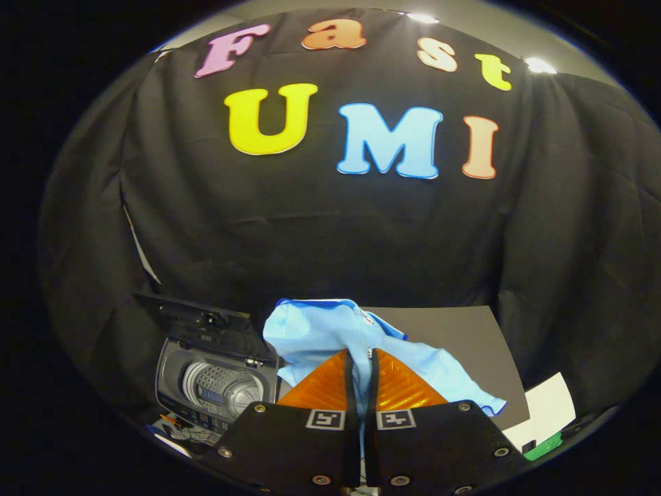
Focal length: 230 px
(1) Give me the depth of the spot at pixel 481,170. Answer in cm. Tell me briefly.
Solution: The spot at pixel 481,170 lies at roughly 67 cm from the camera.
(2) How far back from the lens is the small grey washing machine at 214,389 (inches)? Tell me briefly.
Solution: The camera is separated from the small grey washing machine at 214,389 by 17 in.
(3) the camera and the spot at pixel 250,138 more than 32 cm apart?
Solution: Yes.
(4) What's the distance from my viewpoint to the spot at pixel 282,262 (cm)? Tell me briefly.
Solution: The distance from the camera to the spot at pixel 282,262 is 91 cm.
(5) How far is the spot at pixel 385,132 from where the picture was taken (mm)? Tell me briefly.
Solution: Looking through the camera, the spot at pixel 385,132 is about 651 mm away.
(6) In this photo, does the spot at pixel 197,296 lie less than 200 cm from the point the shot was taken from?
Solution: Yes.
